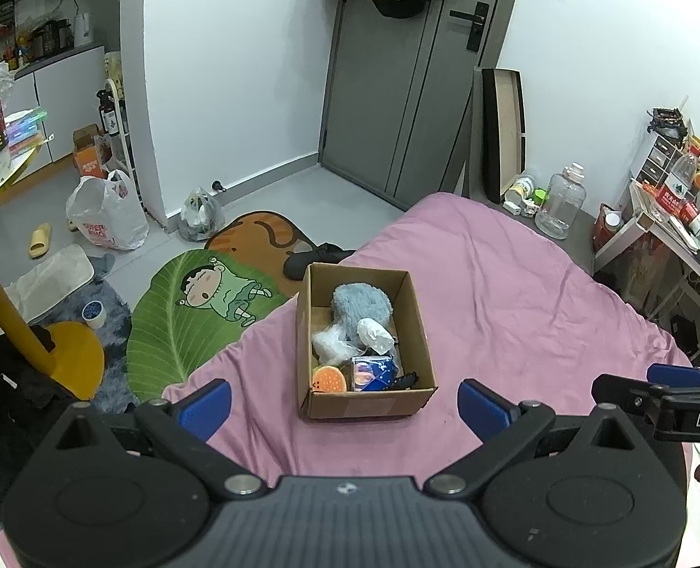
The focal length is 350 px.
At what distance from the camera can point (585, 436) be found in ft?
0.22

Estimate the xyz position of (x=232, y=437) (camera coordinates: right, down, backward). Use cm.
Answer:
(-15.2, 19.7, -40.4)

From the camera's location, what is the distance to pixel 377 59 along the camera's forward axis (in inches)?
52.33

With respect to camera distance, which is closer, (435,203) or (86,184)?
(435,203)

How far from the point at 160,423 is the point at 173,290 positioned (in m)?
1.19

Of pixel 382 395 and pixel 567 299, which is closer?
pixel 382 395

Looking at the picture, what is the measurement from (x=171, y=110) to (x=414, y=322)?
113.5cm

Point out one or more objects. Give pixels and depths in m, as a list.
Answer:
- grey door (410, 94): 1.337 m
- cardboard box (365, 341): 0.456 m

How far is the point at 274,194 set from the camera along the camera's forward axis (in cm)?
161.7

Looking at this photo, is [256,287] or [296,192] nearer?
[256,287]

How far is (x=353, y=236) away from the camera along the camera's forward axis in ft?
4.86

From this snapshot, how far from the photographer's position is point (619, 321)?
635 millimetres

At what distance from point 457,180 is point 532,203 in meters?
0.50

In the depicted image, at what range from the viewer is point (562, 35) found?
31.78 inches

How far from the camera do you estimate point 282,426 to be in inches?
16.66

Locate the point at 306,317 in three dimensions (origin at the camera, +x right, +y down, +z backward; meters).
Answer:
(-0.057, 0.043, -0.458)

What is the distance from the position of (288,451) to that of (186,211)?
111.7 centimetres

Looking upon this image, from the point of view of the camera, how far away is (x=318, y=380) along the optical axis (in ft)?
1.46
